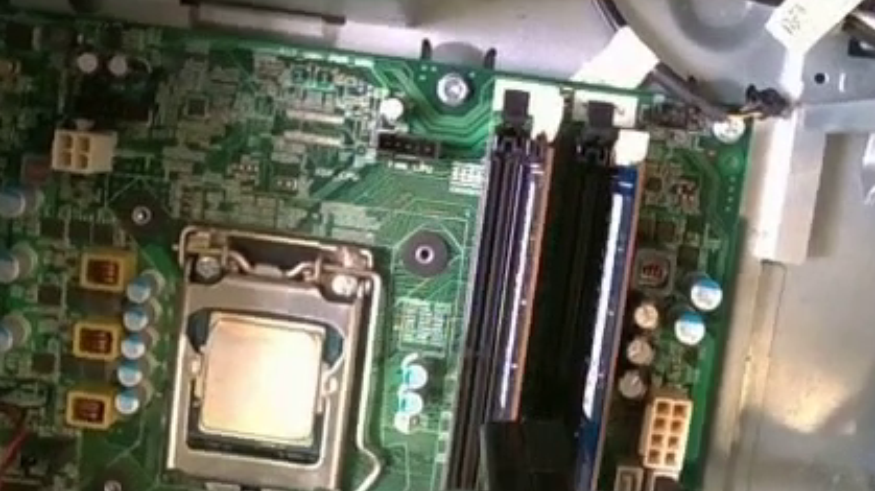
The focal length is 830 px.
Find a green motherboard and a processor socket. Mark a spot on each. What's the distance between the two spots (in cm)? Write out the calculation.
Green motherboard: pixel (34, 184), depth ≈ 21.3 cm
Processor socket: pixel (276, 358), depth ≈ 21.3 cm
Offset in the image plane ≈ 7.7 cm
Depth offset = 21.3 - 21.3 = 0.0 cm
Straight-line distance = sqrt(offset in the image plane^2 + depth offset^2) = sqrt(7.7^2 + 0.0^2) = 7.7 cm
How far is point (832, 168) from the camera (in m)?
0.231
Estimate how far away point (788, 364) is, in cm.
23.6
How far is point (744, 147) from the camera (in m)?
0.216
